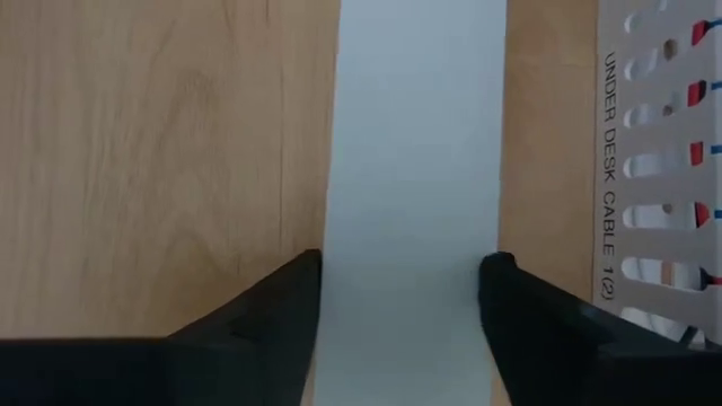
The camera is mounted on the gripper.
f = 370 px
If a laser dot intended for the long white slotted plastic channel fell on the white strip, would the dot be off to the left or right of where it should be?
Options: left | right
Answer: left
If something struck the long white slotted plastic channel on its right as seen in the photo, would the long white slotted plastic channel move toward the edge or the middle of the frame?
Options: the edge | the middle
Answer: the middle
